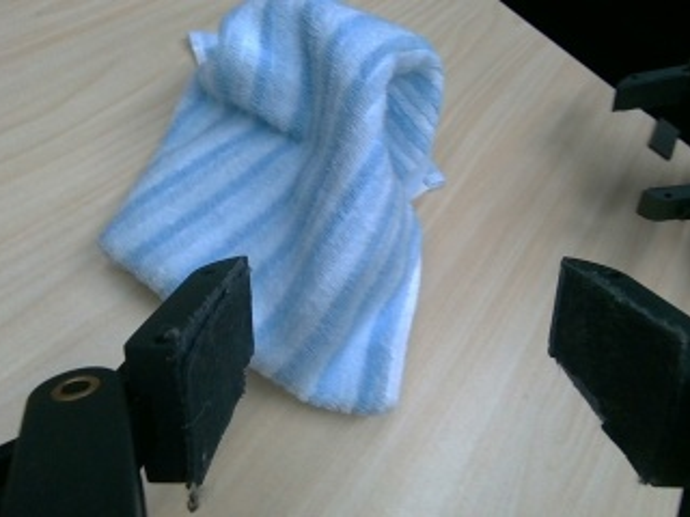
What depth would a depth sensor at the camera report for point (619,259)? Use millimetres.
300
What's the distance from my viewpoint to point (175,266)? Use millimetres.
190
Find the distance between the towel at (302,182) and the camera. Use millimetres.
196
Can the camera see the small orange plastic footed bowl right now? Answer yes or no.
No.
